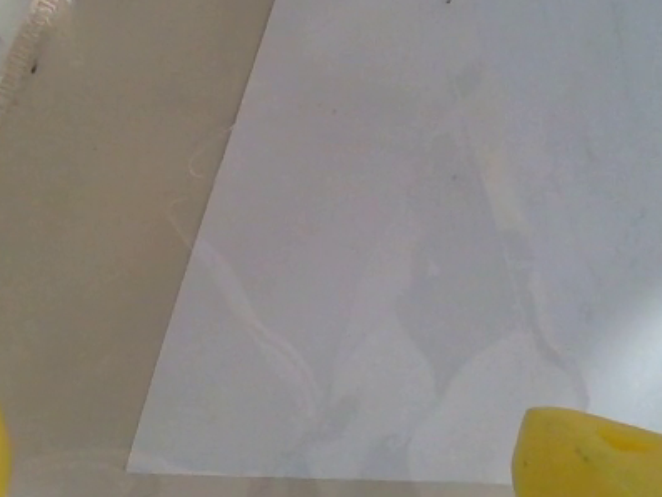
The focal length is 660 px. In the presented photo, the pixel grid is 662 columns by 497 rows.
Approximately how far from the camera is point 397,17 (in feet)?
0.438

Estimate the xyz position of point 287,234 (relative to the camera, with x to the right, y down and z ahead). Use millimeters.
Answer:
(-9, -3, 133)

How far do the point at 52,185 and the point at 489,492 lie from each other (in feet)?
0.505

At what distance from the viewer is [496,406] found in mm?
187

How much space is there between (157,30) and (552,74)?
100 millimetres

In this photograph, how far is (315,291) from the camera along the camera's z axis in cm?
14.1

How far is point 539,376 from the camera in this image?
19.4 centimetres

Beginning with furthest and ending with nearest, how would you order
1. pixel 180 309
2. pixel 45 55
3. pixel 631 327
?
pixel 631 327
pixel 180 309
pixel 45 55

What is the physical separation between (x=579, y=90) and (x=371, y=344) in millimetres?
83

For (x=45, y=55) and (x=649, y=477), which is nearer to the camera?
(x=649, y=477)

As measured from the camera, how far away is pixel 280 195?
12.9cm

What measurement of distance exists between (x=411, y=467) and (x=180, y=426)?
7.0cm

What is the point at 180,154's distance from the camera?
115 millimetres

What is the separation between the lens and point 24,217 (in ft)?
0.337

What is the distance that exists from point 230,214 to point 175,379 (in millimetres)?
35

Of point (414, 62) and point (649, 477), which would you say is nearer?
point (649, 477)

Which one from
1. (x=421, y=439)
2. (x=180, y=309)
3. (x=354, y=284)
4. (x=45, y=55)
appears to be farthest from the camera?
(x=421, y=439)

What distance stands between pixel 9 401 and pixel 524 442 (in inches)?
3.33

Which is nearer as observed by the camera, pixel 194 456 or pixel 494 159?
pixel 194 456

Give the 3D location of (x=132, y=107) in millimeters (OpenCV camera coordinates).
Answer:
(-34, -24, 108)

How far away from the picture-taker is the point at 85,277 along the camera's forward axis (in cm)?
11.1

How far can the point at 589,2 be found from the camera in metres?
0.164

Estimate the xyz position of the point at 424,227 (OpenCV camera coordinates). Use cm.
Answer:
(2.1, -0.5, 15.3)
